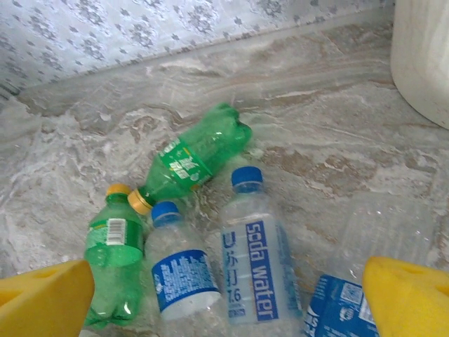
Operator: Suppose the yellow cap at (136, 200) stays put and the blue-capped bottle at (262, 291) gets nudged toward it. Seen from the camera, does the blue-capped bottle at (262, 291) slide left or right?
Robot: left
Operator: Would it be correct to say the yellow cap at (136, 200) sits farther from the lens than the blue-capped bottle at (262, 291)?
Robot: yes
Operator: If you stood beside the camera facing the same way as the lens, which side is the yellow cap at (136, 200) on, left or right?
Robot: left
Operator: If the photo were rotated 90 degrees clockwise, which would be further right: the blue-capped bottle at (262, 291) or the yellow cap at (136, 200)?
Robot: the yellow cap
